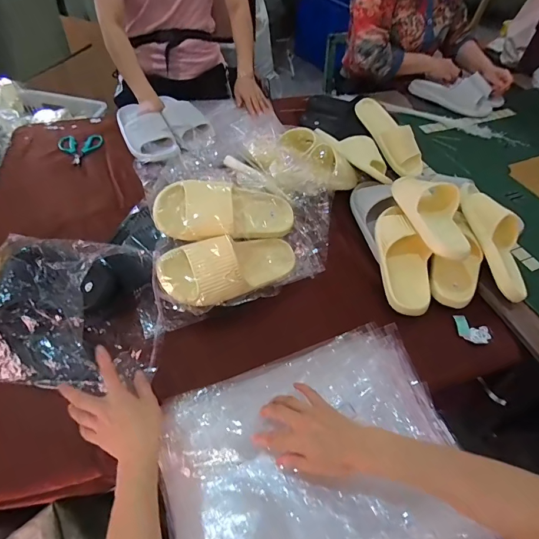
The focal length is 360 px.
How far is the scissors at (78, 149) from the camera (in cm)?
94.4
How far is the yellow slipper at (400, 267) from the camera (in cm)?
69.1
